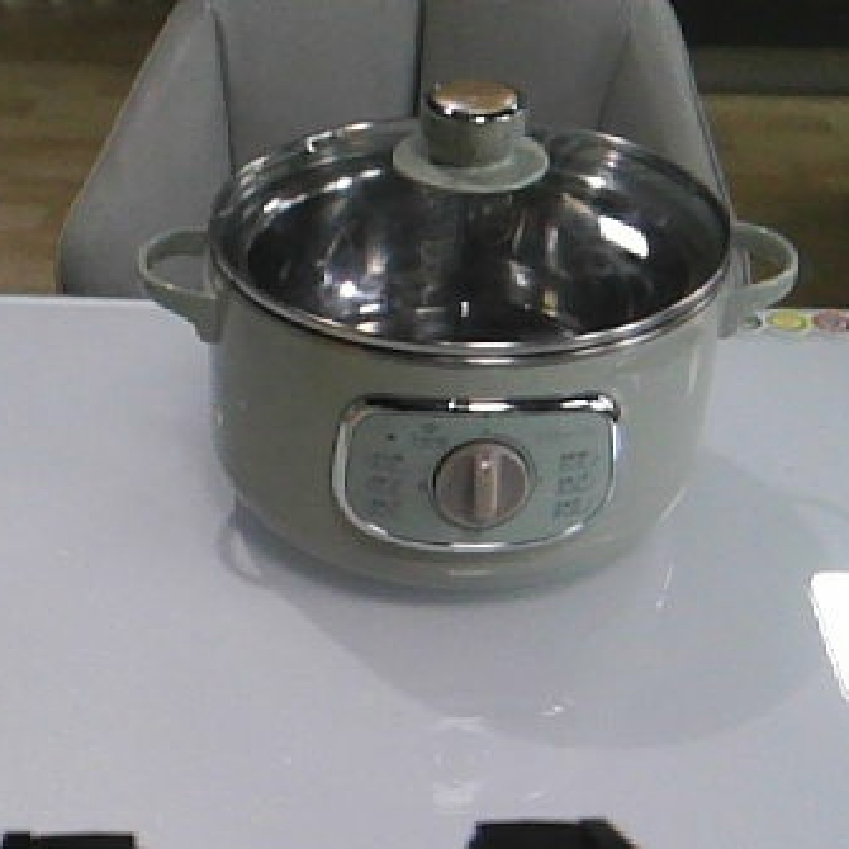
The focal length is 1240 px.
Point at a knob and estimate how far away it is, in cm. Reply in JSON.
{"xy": [480, 482], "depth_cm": 52.2}
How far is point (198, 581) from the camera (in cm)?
61.7
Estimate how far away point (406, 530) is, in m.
0.546
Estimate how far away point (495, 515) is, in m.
0.532
